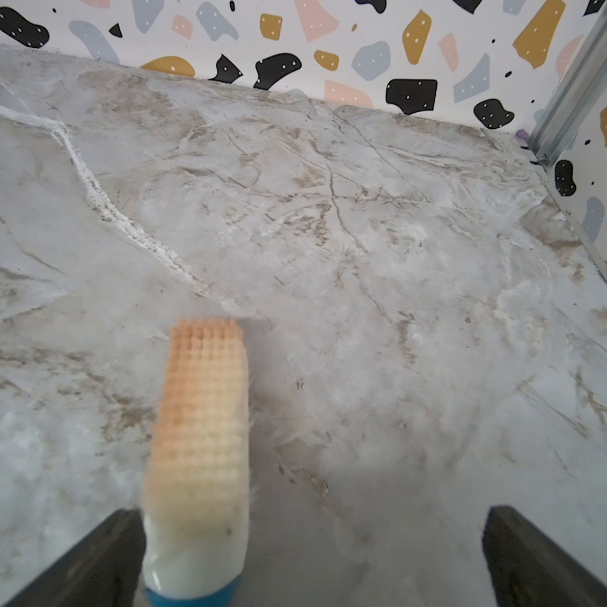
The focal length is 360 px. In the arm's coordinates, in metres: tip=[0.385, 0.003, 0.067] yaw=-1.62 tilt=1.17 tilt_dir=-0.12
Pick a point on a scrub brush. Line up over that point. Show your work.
Scrub brush: at (201, 435)
Spot straight below the gripper: (296, 560)
Error right in the image ≈ -0.039 m
Error up in the image ≈ 0.030 m
Image right, in the arm's axes = (cos(yaw), sin(yaw)) = (cos(-1.62), sin(-1.62)) = (-0.049, -0.999)
Image up, in the arm's axes = (-sin(yaw), cos(yaw)) = (0.999, -0.049)
Move = error right × image right + error up × image up = -0.039 × (-0.049, -0.999) + 0.030 × (0.999, -0.049) = (0.032, 0.037) m
Goal = tip + move = (0.385, 0.003) + (0.032, 0.037) = (0.417, 0.040) m
Distance to move = √(0.032² + 0.037²) = 0.049 m
Lined up before moving (within 0.02 m)? 0.049 ≥ 0.02, so no
